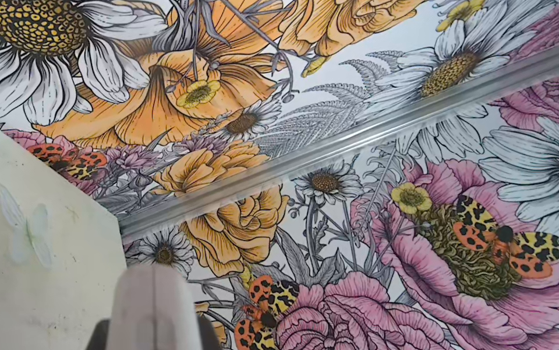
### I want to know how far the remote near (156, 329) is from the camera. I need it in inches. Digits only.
2.9

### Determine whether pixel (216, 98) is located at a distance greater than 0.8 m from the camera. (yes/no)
No

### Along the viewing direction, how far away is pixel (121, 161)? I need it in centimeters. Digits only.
61.1

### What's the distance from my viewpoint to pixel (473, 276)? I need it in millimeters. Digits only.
837

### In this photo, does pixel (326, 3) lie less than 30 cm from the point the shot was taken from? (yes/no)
No

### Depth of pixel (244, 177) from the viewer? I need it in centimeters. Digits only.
86.6

